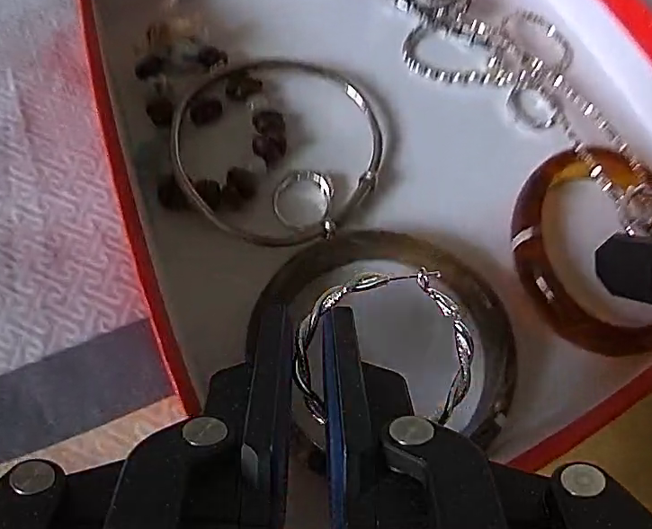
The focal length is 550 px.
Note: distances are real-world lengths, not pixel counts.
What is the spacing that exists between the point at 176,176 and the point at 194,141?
0.016m

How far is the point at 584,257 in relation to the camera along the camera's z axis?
0.174 meters

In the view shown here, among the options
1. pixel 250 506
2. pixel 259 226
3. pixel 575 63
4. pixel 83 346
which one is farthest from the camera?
pixel 575 63

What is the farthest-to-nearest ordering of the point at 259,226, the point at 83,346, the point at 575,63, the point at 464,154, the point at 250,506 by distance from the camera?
the point at 575,63 > the point at 464,154 > the point at 259,226 > the point at 83,346 > the point at 250,506

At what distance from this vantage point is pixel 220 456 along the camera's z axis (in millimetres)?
75

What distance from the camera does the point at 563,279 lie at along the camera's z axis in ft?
0.557

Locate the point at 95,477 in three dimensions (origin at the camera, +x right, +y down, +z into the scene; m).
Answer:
(-0.033, 0.032, 0.073)

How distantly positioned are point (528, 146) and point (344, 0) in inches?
3.73

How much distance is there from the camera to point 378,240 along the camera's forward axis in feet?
0.554

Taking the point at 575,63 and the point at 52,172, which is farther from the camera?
the point at 575,63

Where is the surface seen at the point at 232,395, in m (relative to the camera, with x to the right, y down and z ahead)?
(-0.016, 0.022, 0.092)

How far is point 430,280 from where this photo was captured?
0.166 metres

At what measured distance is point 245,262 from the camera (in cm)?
16.1

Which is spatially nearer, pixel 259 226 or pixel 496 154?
pixel 259 226

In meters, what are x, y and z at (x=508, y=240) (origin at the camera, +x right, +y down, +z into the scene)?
(0.060, -0.007, 0.176)

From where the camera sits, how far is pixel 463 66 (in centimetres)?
20.3

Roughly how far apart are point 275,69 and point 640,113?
154mm

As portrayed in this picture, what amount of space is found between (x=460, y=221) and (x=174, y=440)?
12.7cm

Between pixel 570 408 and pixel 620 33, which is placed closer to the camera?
pixel 570 408

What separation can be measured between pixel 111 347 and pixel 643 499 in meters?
0.164

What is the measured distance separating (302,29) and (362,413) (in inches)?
6.33

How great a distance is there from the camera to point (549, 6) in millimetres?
223

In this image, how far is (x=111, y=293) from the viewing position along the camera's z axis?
15.1 centimetres
